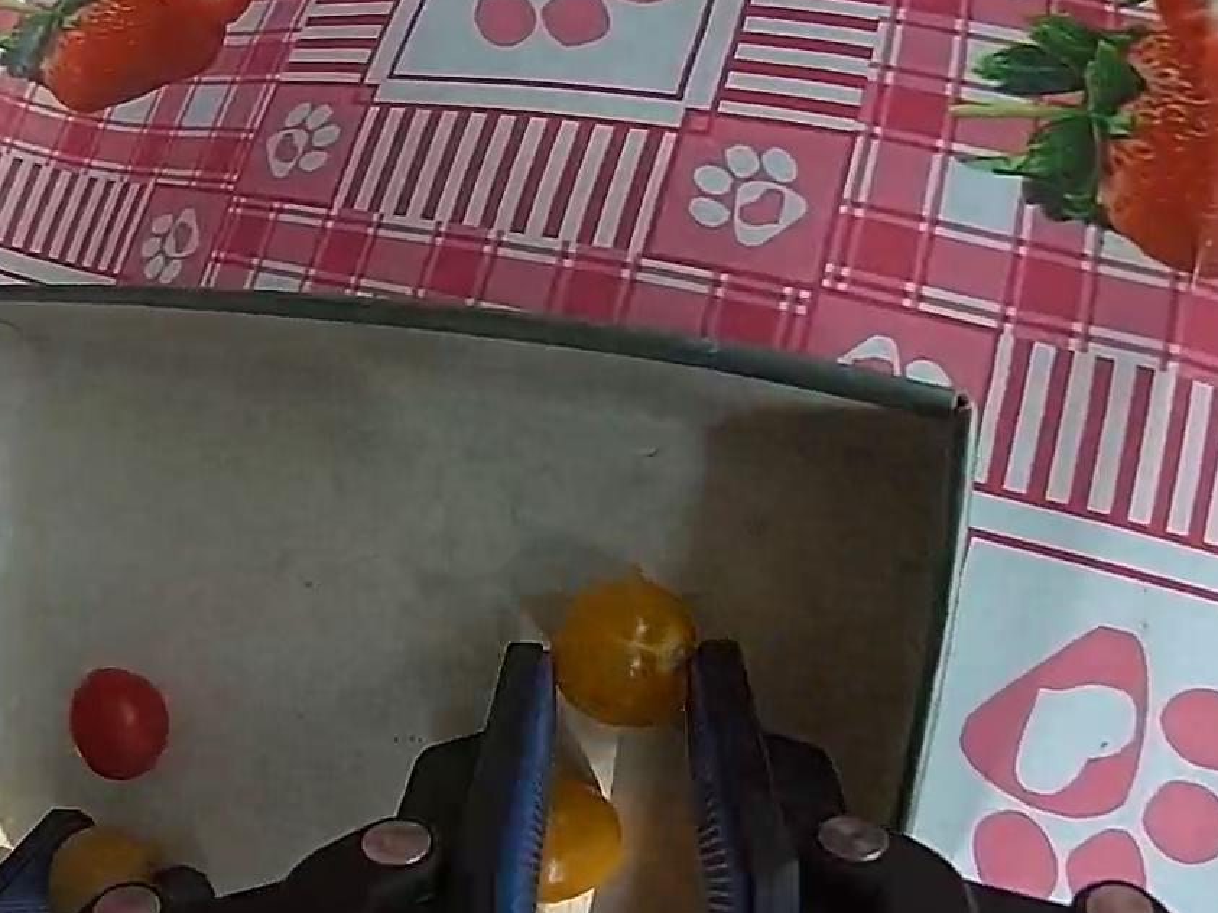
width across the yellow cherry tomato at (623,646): 2cm.
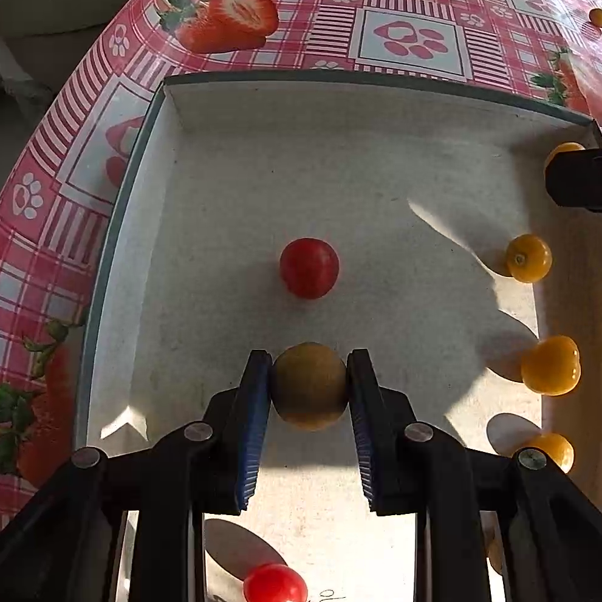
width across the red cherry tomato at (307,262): 2cm.
